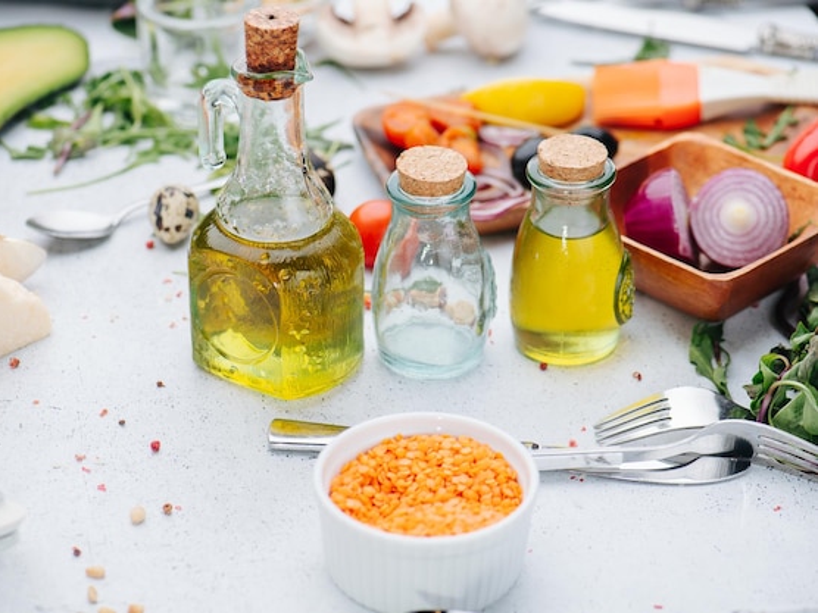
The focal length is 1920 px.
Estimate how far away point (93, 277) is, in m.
1.021
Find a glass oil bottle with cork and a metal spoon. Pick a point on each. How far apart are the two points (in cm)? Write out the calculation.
Glass oil bottle with cork: pixel (274, 235), depth ~ 88.8 cm
Metal spoon: pixel (97, 221), depth ~ 105.4 cm
Gap across the image ~ 10.5 cm
Depth gap = 105.4 - 88.8 = 16.6 cm
Distance = sqrt(gap across the image**2 + depth gap**2) = sqrt(10.5**2 + 16.6**2) = 19.6 cm
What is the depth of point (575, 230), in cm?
91.0
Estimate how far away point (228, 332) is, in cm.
91.6
